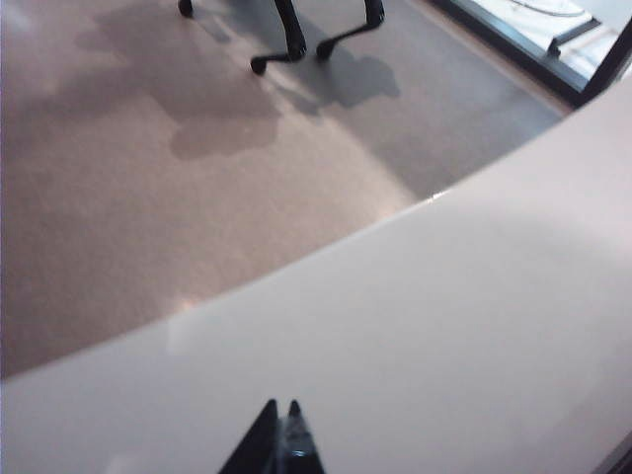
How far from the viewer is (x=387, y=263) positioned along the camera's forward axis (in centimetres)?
25.5

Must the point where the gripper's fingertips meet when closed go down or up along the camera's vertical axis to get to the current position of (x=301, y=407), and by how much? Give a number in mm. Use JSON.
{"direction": "down", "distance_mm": 40}

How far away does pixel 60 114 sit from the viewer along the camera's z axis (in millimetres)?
1238

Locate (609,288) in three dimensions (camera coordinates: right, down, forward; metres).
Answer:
(0.166, 0.030, 0.263)

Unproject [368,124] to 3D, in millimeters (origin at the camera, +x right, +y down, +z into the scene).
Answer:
(133, -338, 1338)

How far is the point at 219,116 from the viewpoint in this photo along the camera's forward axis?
129.2cm

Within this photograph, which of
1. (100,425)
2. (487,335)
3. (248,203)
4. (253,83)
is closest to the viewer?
(100,425)

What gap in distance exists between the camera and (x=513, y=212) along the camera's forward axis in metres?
0.286

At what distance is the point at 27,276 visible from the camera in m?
0.958

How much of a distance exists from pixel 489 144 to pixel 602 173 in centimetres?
109.2

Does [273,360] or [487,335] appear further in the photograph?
[487,335]

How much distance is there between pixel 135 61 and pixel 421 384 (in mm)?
1471

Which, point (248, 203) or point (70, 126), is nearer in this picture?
point (248, 203)

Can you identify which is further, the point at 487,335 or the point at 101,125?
the point at 101,125

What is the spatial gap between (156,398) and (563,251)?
9.46 inches

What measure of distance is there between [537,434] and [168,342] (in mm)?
180

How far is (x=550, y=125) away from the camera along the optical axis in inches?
55.81

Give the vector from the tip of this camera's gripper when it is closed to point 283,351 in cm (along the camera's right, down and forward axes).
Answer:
(-1.1, 1.7, 12.4)

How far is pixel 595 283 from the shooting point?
0.263m

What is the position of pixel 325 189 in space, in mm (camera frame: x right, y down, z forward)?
(3, -129, 1176)

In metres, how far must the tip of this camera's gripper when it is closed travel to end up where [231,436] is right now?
0.116

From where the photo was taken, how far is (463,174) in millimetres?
1260

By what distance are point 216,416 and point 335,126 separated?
3.910 ft

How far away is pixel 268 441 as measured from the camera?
8.3 cm

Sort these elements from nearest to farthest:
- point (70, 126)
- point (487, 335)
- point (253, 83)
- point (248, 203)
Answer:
point (487, 335)
point (248, 203)
point (70, 126)
point (253, 83)

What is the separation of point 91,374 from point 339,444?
0.115 metres

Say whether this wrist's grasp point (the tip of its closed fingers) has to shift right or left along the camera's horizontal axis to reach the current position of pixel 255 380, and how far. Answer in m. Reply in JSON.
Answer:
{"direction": "left", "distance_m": 0.023}
